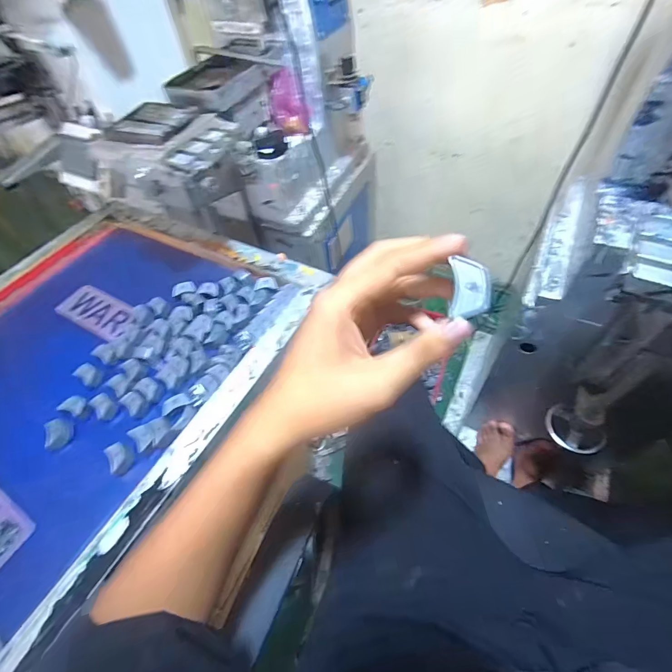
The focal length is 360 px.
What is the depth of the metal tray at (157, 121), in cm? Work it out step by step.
Opposite edges: (103, 135), (199, 113)
Real span: about 13.7 cm
Span in pixels = sqrt((199 - 103)^2 + (135 - 113)^2) = 98 px
Distance = focal length * real span / span in pixels = 360 * 13.7 / 98 = 50.3 cm
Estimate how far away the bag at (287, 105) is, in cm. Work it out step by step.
Opposite edges: (282, 68), (297, 134)
Real span: about 12.5 cm
Span in pixels = sqrt((297 - 282)^2 + (134 - 68)^2) = 68 px
Distance = focal length * real span / span in pixels = 360 * 12.5 / 68 = 66.2 cm
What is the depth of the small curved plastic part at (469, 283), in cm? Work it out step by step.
Opposite edges: (465, 257), (465, 320)
Real span: about 3.8 cm
Span in pixels = 320 - 257 = 63 px
Distance = focal length * real span / span in pixels = 360 * 3.8 / 63 = 21.7 cm
